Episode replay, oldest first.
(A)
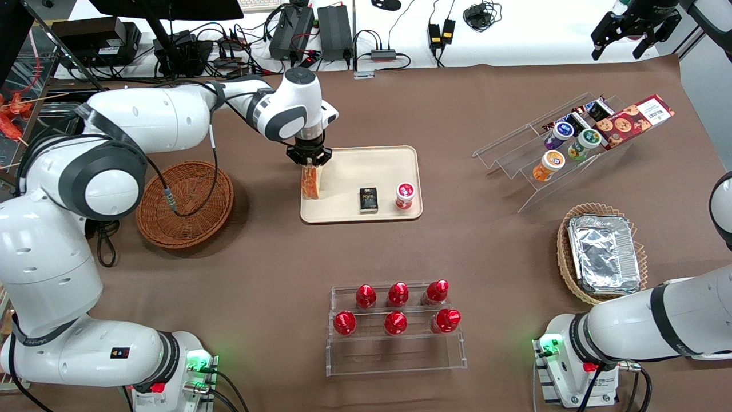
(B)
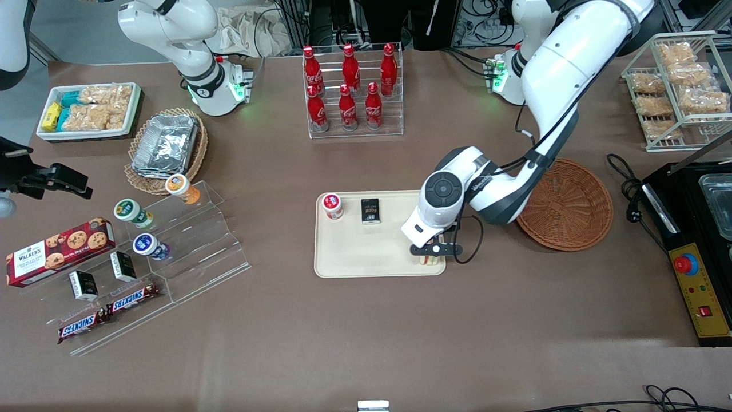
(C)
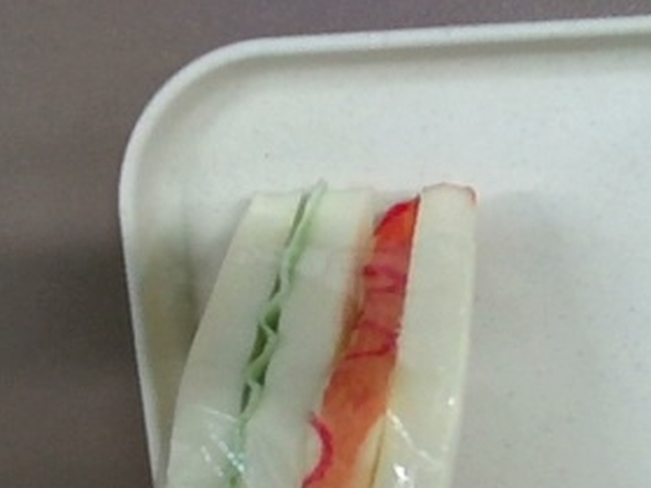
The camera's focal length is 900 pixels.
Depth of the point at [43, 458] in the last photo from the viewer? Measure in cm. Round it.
Roughly 23 centimetres
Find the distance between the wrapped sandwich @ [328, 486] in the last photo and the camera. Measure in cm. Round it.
Roughly 13 centimetres
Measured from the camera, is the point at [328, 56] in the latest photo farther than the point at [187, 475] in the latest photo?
Yes
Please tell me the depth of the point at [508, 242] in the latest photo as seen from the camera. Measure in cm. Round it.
Roughly 20 centimetres
